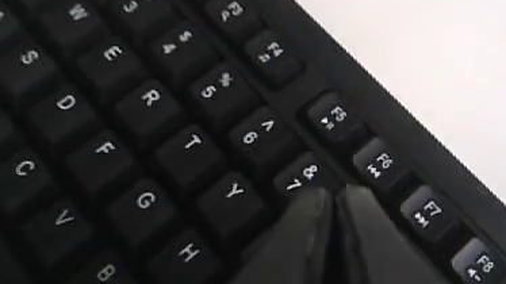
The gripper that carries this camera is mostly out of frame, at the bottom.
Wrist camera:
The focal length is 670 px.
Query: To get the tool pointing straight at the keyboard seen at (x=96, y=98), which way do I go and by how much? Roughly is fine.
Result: 66 millimeters to the left and 3 millimeters up.
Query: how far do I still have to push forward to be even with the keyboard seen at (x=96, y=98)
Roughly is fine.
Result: The keyboard seen at (x=96, y=98): 78 millimeters.
